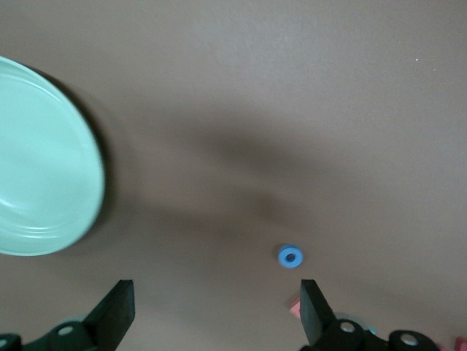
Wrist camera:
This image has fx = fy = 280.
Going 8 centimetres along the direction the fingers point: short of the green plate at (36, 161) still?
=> Yes.
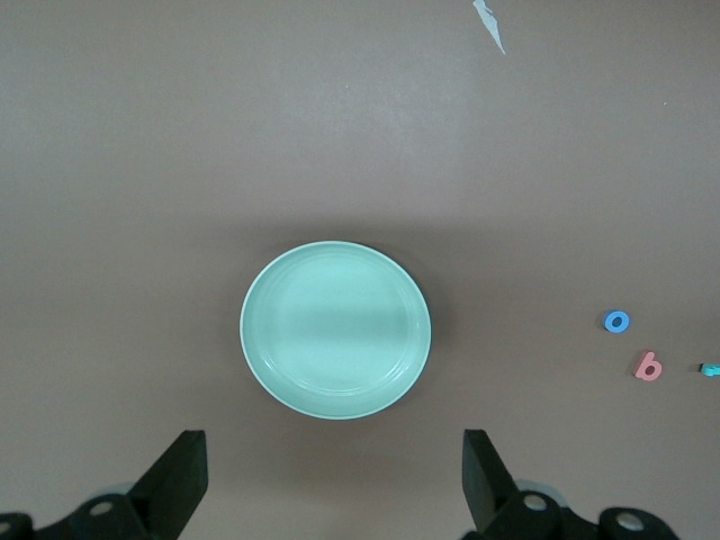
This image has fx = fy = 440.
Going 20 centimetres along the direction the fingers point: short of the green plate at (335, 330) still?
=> Yes.
